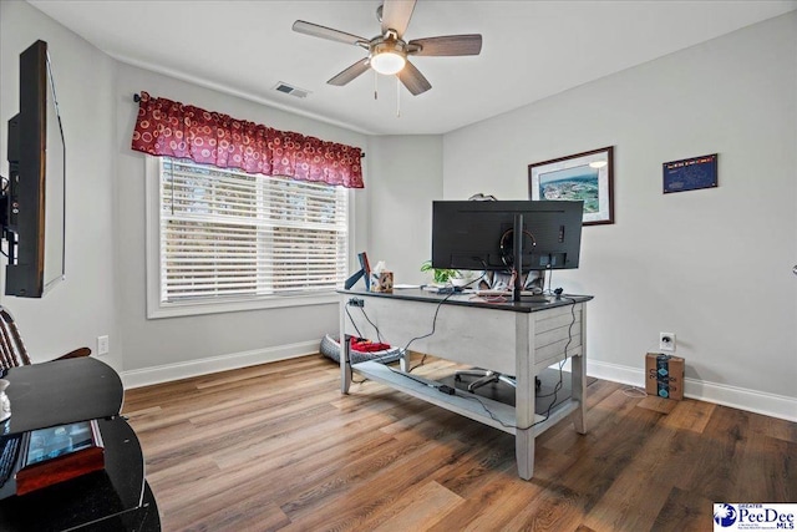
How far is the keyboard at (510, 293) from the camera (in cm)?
210.3
